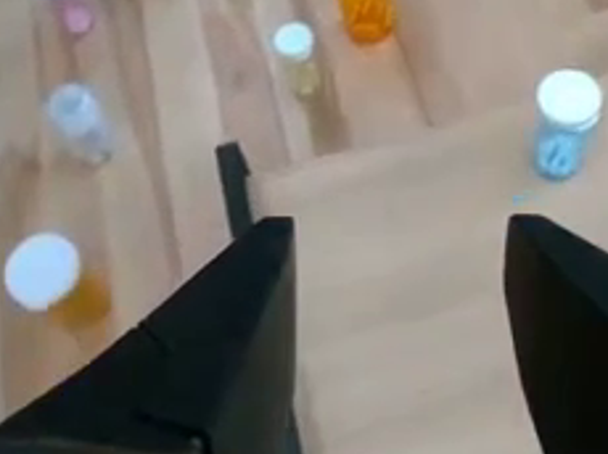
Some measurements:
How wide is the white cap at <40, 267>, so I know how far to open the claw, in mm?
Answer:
45 mm
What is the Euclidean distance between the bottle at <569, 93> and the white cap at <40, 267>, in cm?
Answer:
33 cm
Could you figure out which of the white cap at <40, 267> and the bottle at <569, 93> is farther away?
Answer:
the white cap
